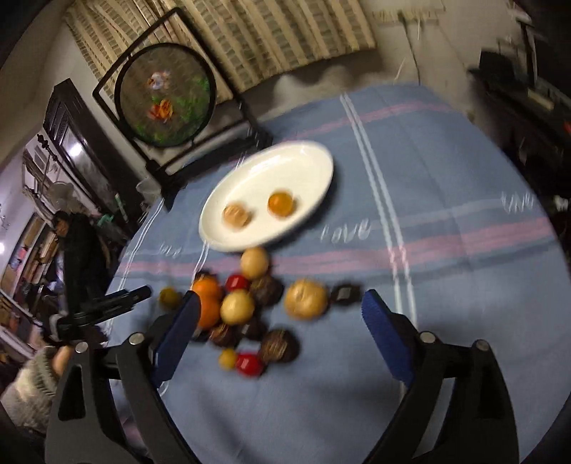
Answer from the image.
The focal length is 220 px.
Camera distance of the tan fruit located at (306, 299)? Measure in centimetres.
20.7 centimetres

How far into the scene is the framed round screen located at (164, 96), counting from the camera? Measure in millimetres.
406 millimetres

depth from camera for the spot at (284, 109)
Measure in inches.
40.9 inches

